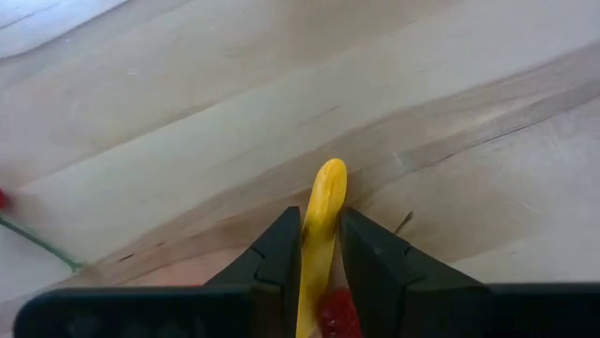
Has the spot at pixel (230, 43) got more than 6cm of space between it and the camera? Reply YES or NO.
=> YES
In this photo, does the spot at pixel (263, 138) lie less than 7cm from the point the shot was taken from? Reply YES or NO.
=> NO
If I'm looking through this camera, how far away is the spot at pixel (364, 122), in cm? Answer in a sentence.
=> From the lens, the spot at pixel (364, 122) is about 11.6cm away.
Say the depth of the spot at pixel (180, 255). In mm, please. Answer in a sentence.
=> The distance between the lens and the spot at pixel (180, 255) is 123mm.
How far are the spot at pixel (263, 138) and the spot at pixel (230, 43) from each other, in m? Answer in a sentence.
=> In the real scene, the spot at pixel (263, 138) and the spot at pixel (230, 43) are separated by 0.041m, point to point.
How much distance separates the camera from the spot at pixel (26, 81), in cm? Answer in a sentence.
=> The camera sees the spot at pixel (26, 81) at a depth of 13.2cm.
